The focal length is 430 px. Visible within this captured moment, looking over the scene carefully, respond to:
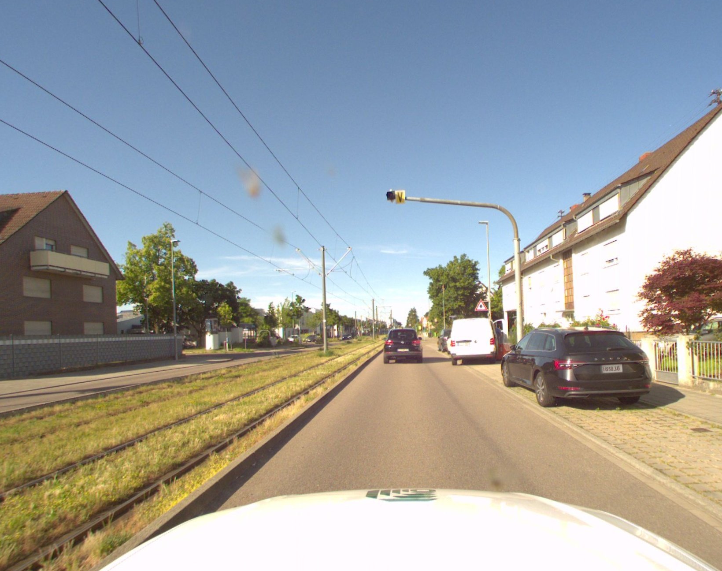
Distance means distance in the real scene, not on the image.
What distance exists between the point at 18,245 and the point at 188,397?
2500cm

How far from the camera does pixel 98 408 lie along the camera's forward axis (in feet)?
31.9

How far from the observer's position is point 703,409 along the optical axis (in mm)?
6371

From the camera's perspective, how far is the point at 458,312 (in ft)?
220

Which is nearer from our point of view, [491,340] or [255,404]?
[255,404]

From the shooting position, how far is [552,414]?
6852 millimetres

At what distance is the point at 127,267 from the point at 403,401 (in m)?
45.5

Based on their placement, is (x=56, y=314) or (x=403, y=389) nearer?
(x=403, y=389)

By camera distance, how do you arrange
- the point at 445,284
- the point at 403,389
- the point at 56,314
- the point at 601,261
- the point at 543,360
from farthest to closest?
1. the point at 445,284
2. the point at 56,314
3. the point at 601,261
4. the point at 403,389
5. the point at 543,360

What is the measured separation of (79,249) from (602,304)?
1422 inches

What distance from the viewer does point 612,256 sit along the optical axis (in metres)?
23.5

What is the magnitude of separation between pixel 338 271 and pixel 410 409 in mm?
21307

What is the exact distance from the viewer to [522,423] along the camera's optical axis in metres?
6.32

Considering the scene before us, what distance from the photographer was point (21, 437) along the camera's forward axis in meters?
7.29

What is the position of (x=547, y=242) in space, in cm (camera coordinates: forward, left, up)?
(3490, -1564, 350)

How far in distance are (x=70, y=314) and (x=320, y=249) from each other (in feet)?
60.4

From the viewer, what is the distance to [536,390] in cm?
793

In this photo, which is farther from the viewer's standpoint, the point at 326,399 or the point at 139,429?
the point at 326,399

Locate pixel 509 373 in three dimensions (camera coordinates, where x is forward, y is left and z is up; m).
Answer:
(10.17, -3.70, -2.14)

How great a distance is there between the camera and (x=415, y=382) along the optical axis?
39.5 feet

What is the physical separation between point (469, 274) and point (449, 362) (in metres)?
45.7

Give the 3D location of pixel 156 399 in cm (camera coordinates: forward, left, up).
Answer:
(1078, 498, -281)

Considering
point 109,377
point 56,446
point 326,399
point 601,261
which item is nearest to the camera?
point 56,446
